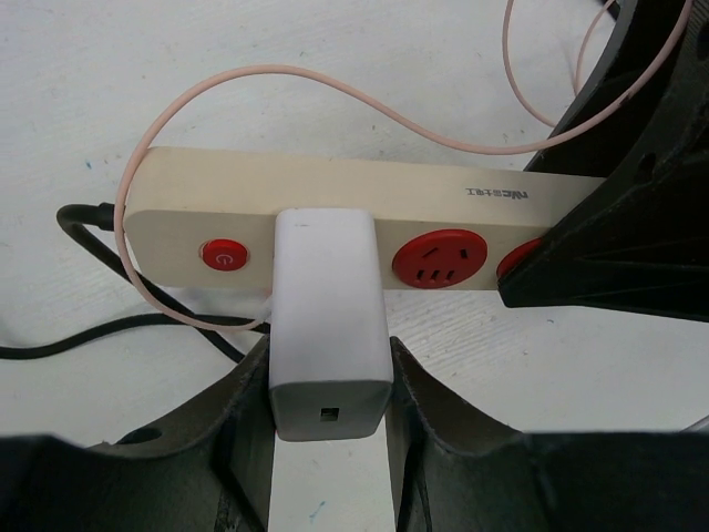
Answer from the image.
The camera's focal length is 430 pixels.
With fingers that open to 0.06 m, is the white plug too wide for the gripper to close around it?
No.
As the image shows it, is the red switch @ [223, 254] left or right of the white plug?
Left.
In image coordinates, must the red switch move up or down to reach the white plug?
Down.
